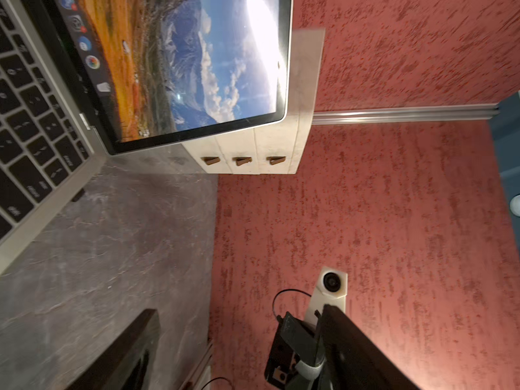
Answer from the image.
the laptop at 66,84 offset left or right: left: 149 mm
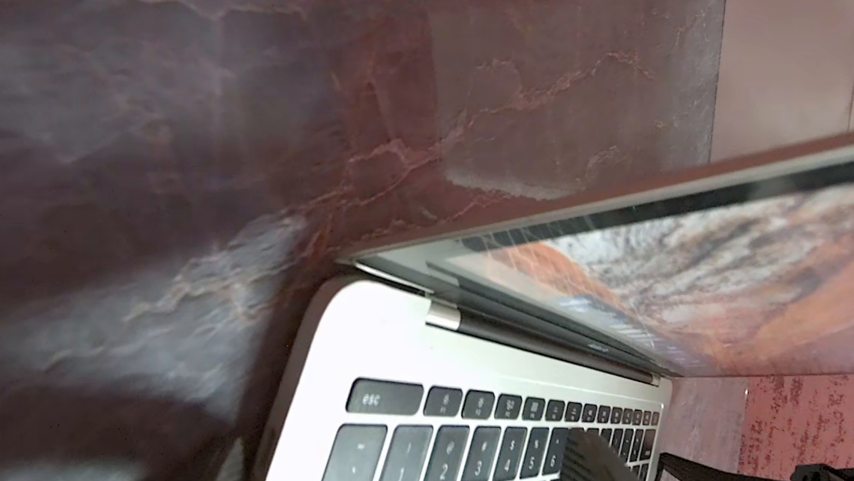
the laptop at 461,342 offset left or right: right: 15 mm
